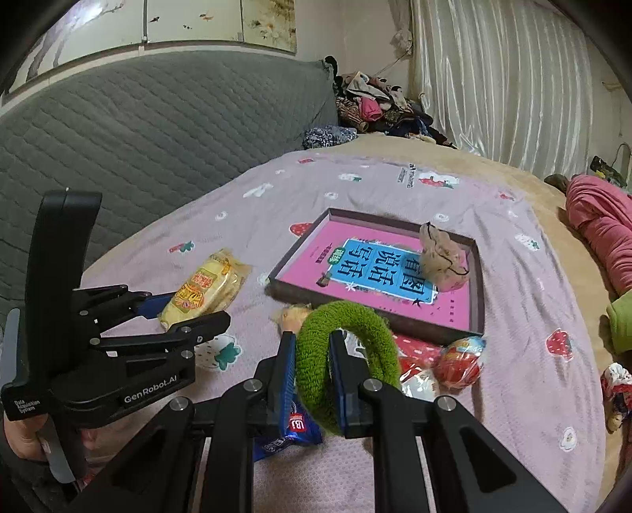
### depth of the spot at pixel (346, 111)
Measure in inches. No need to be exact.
roughly 57 in

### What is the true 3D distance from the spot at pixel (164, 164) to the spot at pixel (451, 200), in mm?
roughly 826 mm

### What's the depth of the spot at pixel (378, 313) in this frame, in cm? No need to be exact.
roughly 29 cm

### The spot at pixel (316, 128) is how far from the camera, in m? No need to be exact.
roughly 1.19 m

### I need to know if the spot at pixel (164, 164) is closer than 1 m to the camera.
yes

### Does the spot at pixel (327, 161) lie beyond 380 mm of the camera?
yes

